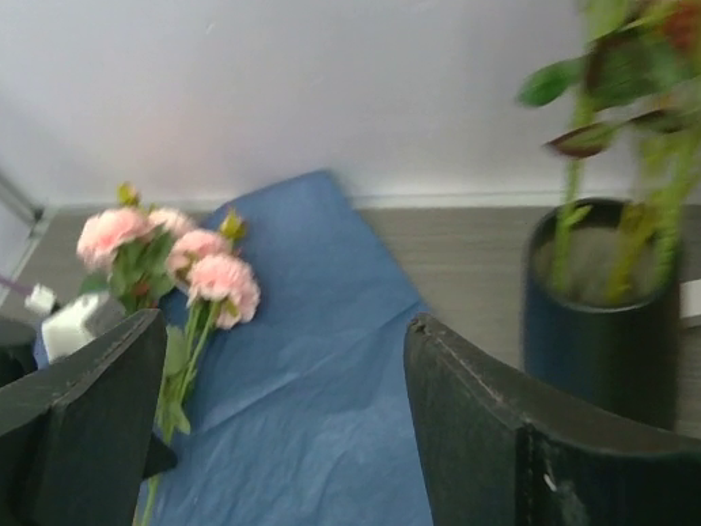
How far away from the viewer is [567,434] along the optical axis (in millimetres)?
75

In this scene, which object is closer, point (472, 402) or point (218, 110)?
point (472, 402)

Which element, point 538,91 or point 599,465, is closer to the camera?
point 599,465

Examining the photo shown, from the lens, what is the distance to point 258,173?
692 mm

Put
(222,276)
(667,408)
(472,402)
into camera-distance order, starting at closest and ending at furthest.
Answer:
(472,402) < (667,408) < (222,276)

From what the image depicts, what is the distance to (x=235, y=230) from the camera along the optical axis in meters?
0.66

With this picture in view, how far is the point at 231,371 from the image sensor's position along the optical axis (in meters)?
0.58

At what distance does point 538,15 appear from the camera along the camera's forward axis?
0.46 meters

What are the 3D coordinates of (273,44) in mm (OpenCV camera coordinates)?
(-71, -200, 530)

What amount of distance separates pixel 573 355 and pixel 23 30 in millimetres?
603

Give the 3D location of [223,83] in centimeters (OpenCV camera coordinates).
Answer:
(-13.0, -18.2, 58.4)

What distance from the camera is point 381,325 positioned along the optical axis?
0.56 metres

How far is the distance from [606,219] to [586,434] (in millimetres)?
276

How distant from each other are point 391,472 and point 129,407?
401 millimetres

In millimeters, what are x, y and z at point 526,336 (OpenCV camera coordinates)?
(105, 44, 366)

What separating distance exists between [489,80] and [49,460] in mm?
498

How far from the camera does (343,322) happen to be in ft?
1.89

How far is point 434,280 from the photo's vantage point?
573 millimetres

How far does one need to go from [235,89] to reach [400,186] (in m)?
0.20

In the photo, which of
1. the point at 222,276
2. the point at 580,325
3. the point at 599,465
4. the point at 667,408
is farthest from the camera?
the point at 222,276

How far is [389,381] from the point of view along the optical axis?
52.3cm

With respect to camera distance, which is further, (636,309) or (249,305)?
(249,305)

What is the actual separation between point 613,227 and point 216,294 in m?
0.38
